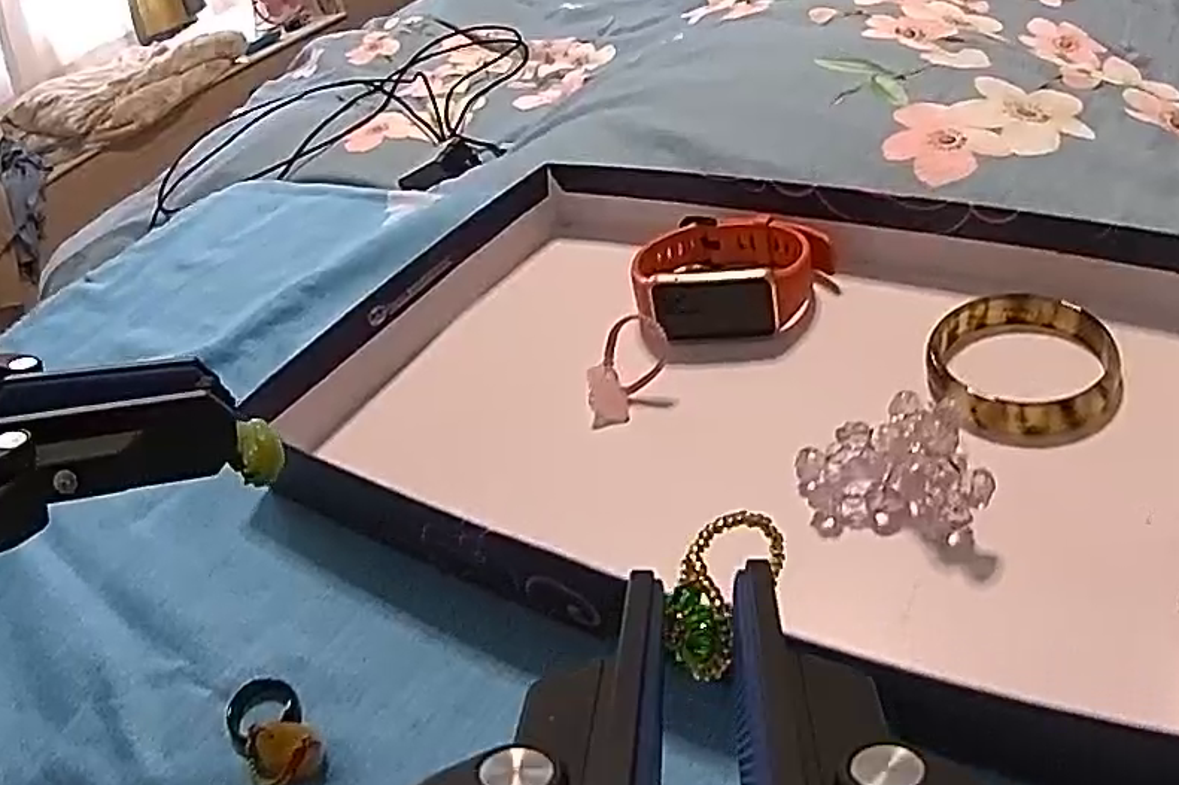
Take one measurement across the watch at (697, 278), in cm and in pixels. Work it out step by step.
True size ≈ 6.3 cm
Edges: (632, 278), (814, 278)
Apparent size = 814 - 632 = 182 px
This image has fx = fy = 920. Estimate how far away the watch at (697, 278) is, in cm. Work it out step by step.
Distance from the camera = focal length * true size / apparent size = 920 * 6.3 / 182 = 31.8 cm
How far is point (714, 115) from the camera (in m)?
0.607
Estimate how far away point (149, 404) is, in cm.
16.3
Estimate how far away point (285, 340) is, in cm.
37.5
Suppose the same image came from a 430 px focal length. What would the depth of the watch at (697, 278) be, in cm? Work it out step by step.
Distance from the camera = focal length * true size / apparent size = 430 * 6.3 / 182 = 14.9 cm
